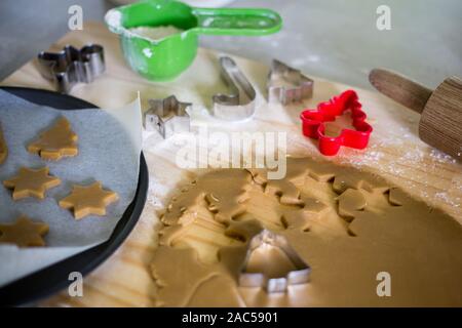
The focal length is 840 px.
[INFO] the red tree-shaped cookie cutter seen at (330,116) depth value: 76.7 centimetres
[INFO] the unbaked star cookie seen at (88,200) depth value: 65.7 centimetres
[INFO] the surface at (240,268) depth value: 61.3 centimetres
